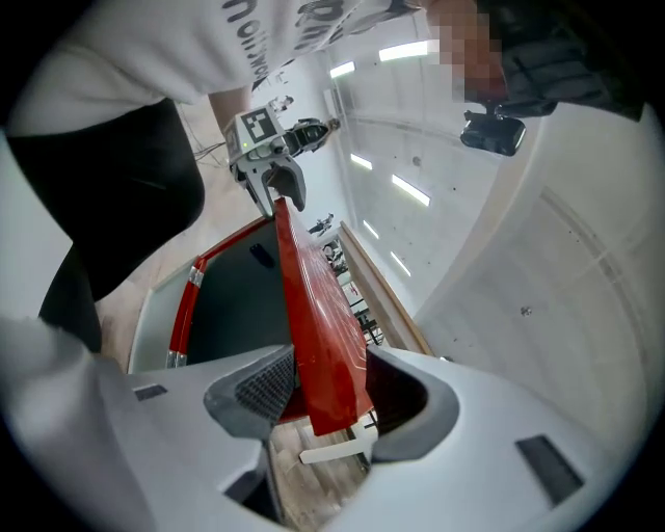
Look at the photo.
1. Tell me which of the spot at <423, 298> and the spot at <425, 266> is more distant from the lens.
The spot at <423, 298>
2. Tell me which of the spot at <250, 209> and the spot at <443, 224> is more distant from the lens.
The spot at <443, 224>
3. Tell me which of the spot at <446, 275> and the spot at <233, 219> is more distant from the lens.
The spot at <446, 275>
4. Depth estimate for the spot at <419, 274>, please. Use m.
6.12 m
